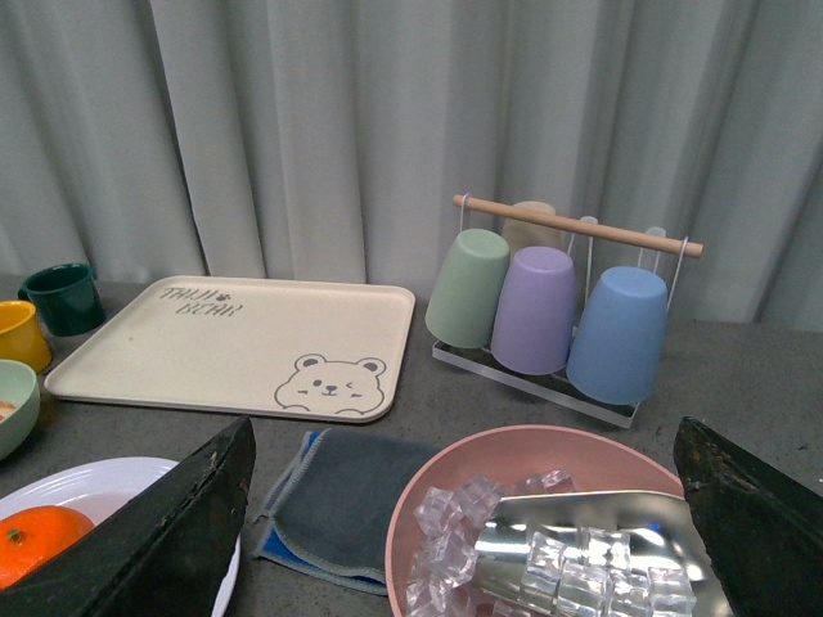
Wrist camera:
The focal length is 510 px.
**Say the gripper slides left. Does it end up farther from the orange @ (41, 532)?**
No.

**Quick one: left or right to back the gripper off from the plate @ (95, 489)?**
Right.

